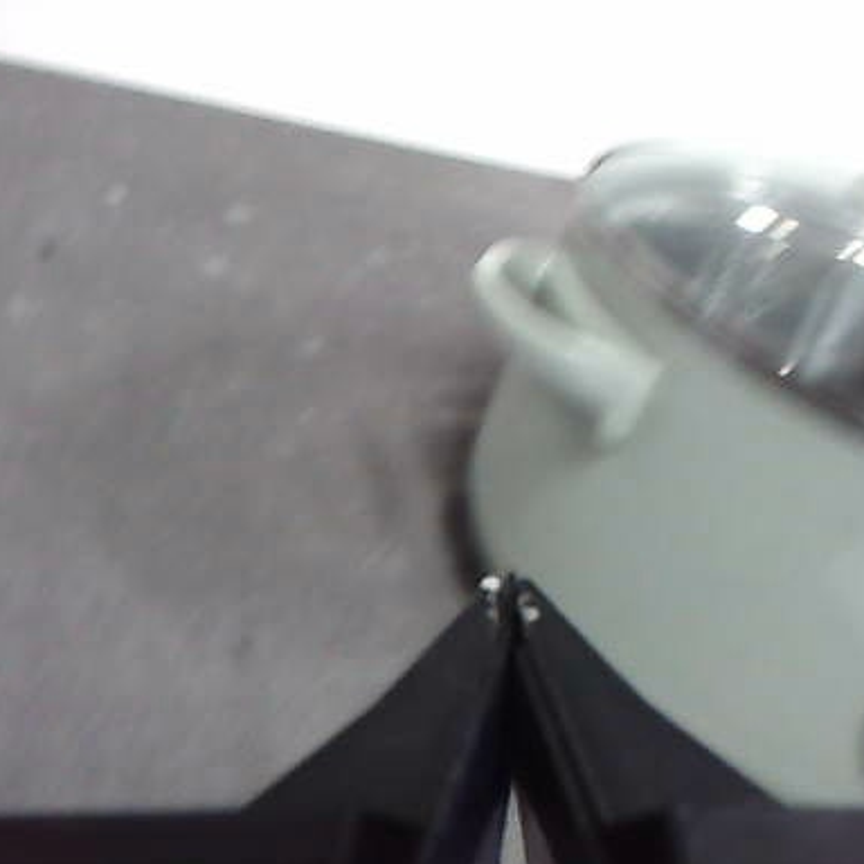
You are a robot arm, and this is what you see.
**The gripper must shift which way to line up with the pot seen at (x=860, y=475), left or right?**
right

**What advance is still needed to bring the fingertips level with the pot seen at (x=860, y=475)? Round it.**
roughly 11 centimeters

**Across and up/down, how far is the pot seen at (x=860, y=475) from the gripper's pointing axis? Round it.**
right: 8 centimeters, then down: 3 centimeters

